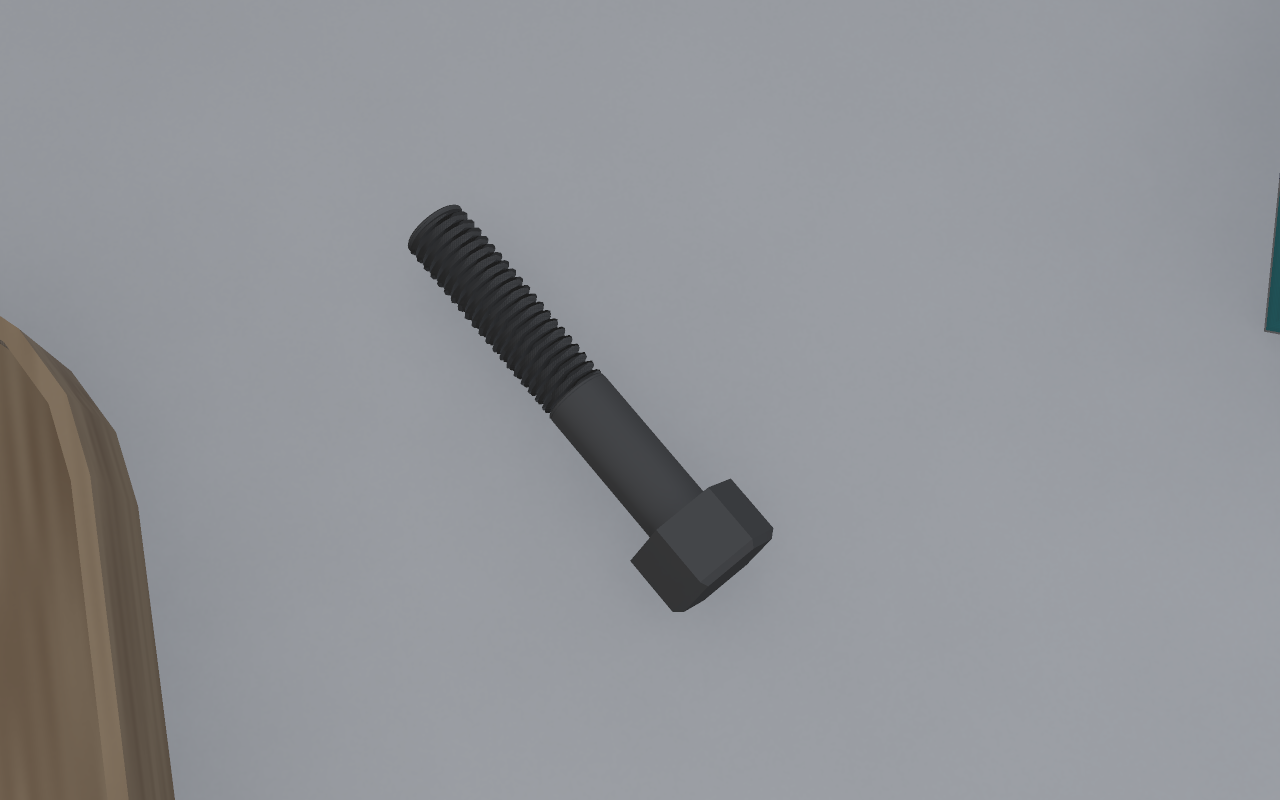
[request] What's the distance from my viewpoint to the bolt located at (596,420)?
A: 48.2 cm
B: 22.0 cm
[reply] B: 22.0 cm
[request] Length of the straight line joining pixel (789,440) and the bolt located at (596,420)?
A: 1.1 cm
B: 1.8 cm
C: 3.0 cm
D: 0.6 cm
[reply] C: 3.0 cm
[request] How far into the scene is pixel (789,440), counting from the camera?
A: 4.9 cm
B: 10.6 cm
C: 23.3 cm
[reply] C: 23.3 cm
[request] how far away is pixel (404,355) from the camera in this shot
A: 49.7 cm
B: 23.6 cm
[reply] B: 23.6 cm
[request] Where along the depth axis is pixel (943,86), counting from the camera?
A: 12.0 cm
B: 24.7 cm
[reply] B: 24.7 cm
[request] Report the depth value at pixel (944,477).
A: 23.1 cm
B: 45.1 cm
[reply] A: 23.1 cm
